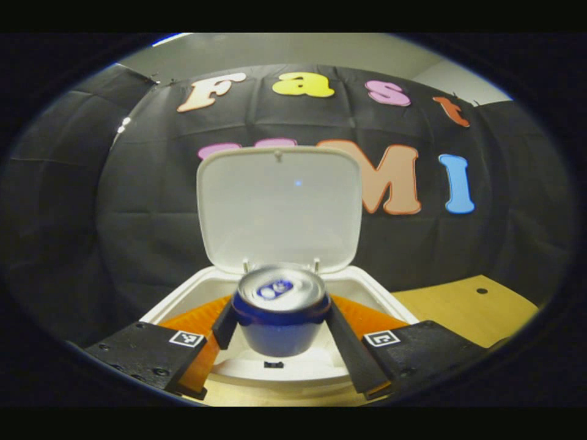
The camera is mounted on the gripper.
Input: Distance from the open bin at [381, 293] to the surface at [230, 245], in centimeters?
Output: About 18.4 centimeters.
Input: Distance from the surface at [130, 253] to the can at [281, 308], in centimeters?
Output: About 79.5 centimeters.
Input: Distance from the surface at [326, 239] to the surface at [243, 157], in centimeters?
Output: About 14.7 centimeters.
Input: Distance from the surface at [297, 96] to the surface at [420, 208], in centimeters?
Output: About 61.1 centimeters.
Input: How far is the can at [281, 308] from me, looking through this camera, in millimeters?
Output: About 99 millimeters.
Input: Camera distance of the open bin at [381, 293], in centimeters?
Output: About 16.5 centimeters.
